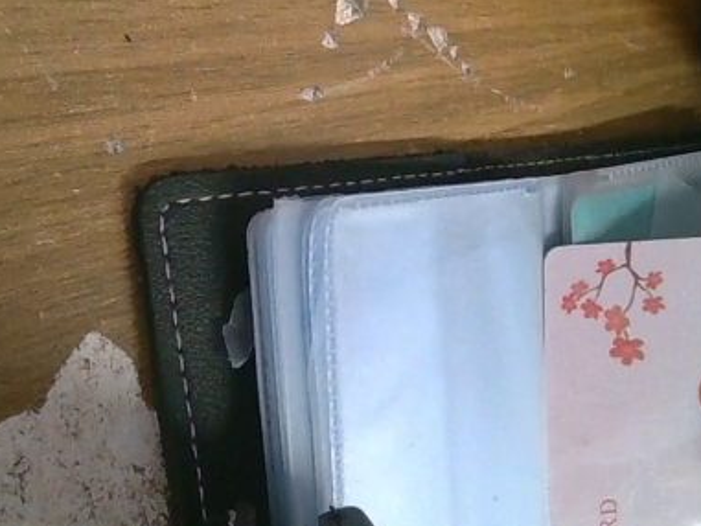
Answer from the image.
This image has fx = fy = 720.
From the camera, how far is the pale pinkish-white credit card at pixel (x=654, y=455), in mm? 135 millimeters
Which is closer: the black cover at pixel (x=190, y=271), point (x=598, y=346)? The black cover at pixel (x=190, y=271)
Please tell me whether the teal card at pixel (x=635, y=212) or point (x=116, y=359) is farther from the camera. The teal card at pixel (x=635, y=212)
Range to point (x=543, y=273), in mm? 126 millimeters
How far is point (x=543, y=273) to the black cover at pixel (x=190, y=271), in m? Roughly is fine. 0.06 meters
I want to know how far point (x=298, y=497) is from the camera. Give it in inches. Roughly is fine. 4 inches
